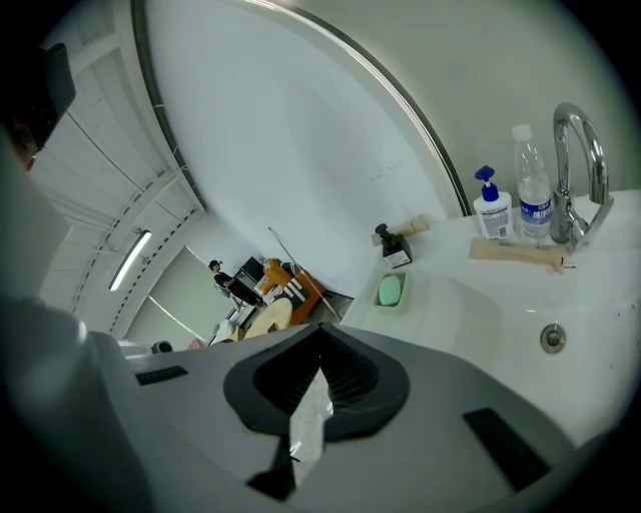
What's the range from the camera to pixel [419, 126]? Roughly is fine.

About 31 cm.

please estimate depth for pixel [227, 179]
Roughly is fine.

About 104 cm.

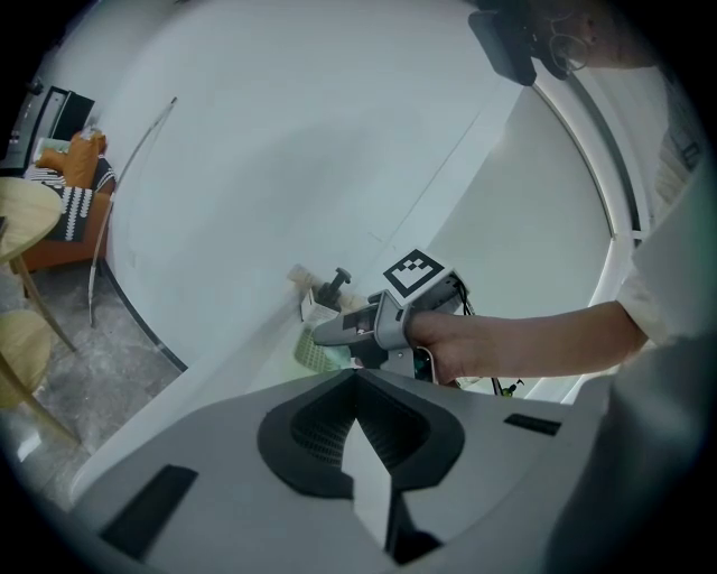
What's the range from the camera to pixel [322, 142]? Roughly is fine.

About 37 cm.

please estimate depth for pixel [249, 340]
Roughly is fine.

About 21 cm.

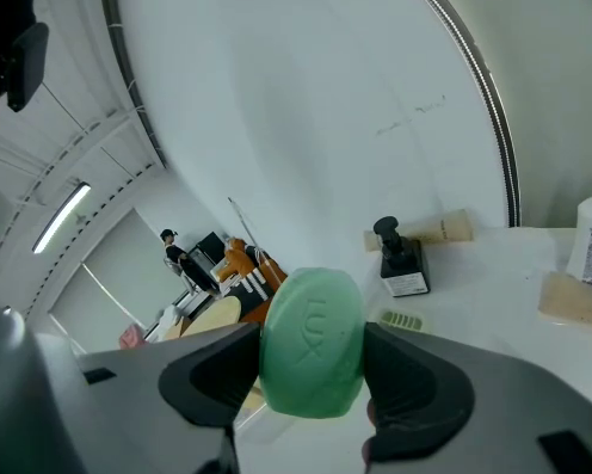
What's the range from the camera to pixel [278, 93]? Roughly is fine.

About 32 cm.

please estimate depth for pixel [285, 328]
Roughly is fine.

About 8 cm.

